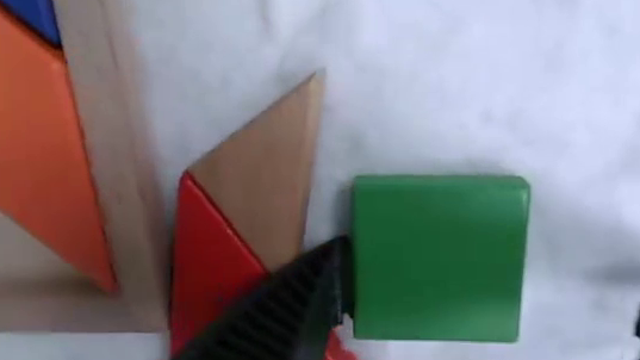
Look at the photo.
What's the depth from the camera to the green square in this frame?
Roughly 105 millimeters.
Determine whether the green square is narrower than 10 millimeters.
No.
